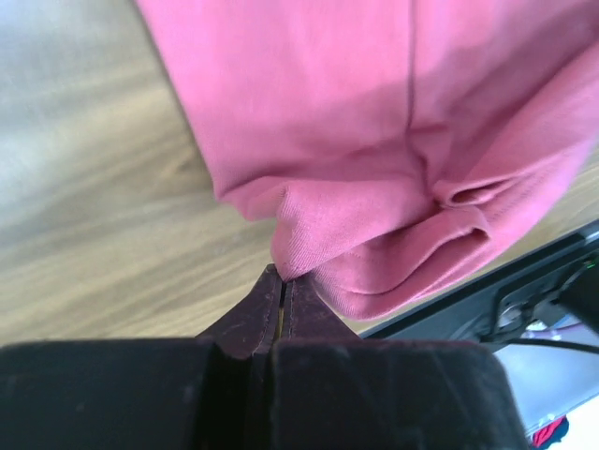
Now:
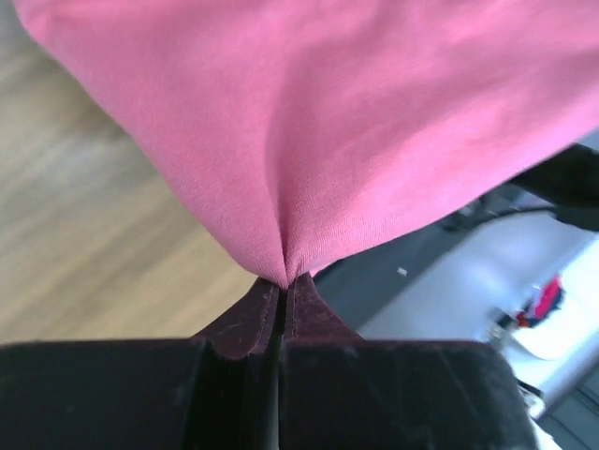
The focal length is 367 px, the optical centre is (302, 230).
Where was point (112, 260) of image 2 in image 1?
[134, 291]
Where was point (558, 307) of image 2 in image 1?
[559, 440]
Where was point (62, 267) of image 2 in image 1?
[79, 286]
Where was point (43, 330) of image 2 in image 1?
hidden
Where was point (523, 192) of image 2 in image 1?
[569, 315]
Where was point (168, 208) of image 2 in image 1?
[211, 251]
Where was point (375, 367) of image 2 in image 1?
on the gripper
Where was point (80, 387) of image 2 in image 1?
on the gripper
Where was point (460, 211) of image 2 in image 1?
[499, 321]
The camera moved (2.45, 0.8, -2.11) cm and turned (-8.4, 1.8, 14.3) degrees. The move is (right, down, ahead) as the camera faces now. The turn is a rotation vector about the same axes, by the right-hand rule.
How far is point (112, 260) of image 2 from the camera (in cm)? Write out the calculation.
Same point in image 1: (134, 291)
Lens distortion: small
Corrected for the turn = (134, 291) rotated by (8.4, -1.8, -14.3) degrees = (137, 278)
Shift in x = 137 - 112 = 25 px
Pixels from centre = 137 - 302 = -165 px
Depth = (focal length * move right - pixels from centre * move ahead) / shift = (367 * 2.45 - (-165) * (-2.11)) / 25 = (899.15 - 348.15) / 25 = 551 / 25 = 22.0 cm
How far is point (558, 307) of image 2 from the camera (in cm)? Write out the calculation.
Same point in image 1: (559, 440)
Lens distortion: small
Corrected for the turn = (559, 440) rotated by (8.4, -1.8, -14.3) degrees = (563, 309)
Shift in x = 563 - 558 = 5 px, too small to triangulate
Estimated depth ~ 209.7 cm
